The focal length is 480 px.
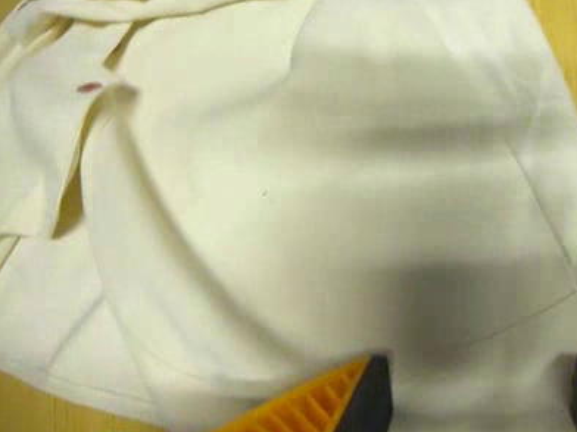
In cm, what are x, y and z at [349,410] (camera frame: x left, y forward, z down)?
(-1.2, 11.8, 6.0)

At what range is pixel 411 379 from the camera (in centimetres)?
14.4

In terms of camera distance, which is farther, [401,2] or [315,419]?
[401,2]

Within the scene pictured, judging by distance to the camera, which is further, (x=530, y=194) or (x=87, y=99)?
(x=87, y=99)

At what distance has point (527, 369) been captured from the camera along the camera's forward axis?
0.130 metres

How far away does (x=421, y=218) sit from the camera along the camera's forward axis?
162mm

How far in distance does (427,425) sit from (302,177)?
0.112m

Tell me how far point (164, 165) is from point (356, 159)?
0.092m

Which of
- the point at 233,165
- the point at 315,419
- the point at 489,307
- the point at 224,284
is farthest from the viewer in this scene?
the point at 233,165

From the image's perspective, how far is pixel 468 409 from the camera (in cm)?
13.3

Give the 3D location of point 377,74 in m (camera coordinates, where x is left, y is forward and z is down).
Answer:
(-0.036, 0.195, -0.070)

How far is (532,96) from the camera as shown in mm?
168

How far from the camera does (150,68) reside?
258 mm

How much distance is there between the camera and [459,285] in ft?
0.487

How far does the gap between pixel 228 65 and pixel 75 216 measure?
4.59 inches

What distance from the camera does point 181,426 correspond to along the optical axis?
6.38 inches

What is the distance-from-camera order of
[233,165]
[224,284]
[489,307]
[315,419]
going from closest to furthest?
[315,419]
[489,307]
[224,284]
[233,165]

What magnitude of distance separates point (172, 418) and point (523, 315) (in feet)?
0.449

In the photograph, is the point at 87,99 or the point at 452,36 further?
the point at 87,99

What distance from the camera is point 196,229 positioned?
193 millimetres

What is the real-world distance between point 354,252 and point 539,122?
9.3 cm

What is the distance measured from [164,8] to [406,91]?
0.609 ft

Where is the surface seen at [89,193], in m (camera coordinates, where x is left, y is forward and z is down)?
(0.097, 0.211, -0.009)
